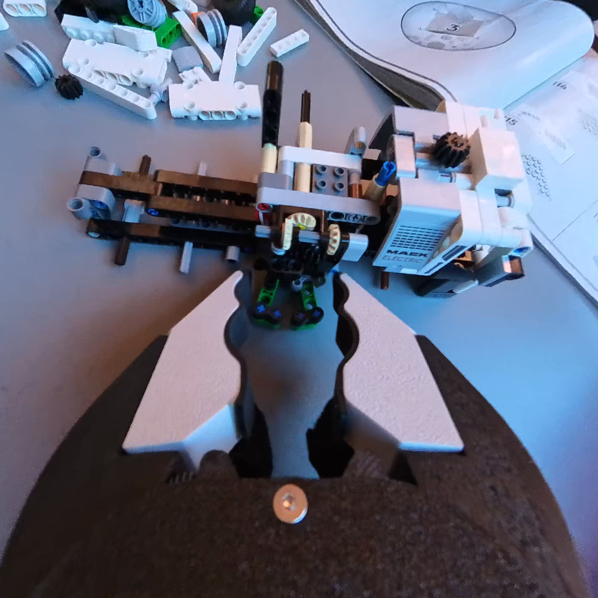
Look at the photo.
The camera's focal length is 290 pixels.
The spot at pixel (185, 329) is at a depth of nine centimetres.
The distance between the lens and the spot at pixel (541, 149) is twenty-one centimetres.
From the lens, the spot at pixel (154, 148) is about eighteen centimetres away.
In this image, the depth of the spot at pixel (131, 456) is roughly six centimetres.
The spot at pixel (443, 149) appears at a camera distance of eleven centimetres.
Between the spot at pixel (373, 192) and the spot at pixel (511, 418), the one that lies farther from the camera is the spot at pixel (511, 418).
